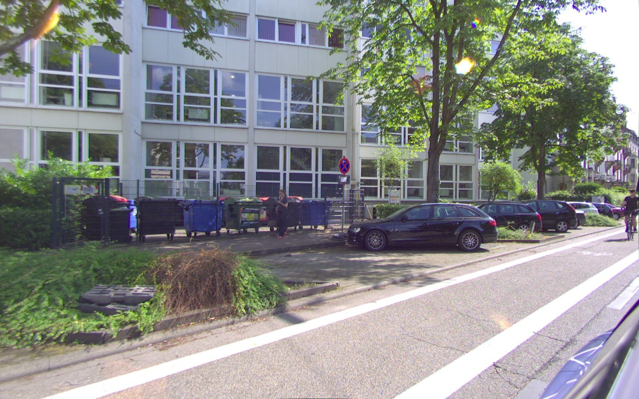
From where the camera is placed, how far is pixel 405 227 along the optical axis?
32.7 ft

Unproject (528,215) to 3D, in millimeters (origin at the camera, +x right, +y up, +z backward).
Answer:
(9173, -826, -14197)

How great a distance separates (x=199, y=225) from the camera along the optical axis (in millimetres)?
11392

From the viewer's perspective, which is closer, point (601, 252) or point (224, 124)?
point (601, 252)

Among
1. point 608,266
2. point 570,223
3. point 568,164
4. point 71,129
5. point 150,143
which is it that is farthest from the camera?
point 568,164

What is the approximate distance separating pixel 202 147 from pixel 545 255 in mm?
17500

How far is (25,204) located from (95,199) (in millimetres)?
1936

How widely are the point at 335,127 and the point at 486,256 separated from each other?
1190cm

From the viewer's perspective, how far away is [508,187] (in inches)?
1135

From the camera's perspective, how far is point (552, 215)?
16.1m

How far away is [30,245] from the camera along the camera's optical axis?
8.65 m

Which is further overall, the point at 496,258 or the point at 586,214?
the point at 586,214

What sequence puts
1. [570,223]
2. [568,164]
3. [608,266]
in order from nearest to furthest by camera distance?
1. [608,266]
2. [570,223]
3. [568,164]

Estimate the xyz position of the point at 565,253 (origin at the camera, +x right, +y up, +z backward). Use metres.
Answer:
(7.04, -1.58, -9.30)

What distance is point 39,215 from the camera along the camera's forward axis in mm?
8597

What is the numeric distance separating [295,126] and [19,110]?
12844mm

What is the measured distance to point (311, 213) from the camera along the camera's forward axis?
14500 mm

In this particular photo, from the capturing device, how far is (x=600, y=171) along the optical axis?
174 ft

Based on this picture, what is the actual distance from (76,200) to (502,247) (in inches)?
540

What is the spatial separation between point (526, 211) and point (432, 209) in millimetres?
6853

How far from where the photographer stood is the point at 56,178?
977cm

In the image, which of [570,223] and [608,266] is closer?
[608,266]

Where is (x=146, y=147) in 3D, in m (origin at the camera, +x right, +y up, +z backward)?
(-8.61, 2.36, -16.84)
